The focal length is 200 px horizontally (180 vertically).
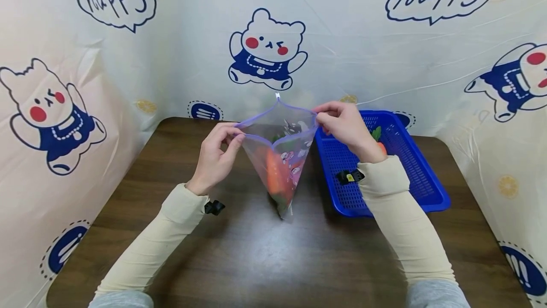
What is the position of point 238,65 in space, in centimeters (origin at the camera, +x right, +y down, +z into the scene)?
(-11.0, -25.2, 51.8)

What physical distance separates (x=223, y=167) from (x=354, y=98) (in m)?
0.45

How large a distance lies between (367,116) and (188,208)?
0.58 m

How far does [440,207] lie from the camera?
43.7 cm

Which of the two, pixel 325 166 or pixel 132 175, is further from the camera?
pixel 132 175

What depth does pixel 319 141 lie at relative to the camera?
52.8cm

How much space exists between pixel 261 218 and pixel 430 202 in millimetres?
411

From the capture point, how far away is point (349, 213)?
423mm

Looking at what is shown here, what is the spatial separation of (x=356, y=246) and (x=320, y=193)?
16.3 cm

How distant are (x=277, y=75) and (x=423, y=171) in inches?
18.19

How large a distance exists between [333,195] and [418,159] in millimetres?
269

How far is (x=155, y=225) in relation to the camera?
1.055ft

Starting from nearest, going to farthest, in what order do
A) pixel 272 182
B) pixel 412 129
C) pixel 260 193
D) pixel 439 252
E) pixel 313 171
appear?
pixel 439 252, pixel 272 182, pixel 260 193, pixel 313 171, pixel 412 129

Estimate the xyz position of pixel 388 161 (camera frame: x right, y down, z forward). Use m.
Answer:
(0.164, 0.013, 0.306)

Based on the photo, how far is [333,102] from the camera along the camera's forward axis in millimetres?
367

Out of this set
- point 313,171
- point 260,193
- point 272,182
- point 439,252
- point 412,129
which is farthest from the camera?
point 412,129

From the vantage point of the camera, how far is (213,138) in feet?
1.09

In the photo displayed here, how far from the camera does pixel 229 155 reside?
34.5cm

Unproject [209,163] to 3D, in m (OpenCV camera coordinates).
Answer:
(-0.118, 0.018, 0.329)

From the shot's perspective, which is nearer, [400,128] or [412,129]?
[400,128]

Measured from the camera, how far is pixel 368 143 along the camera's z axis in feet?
1.05

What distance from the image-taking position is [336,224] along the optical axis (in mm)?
514
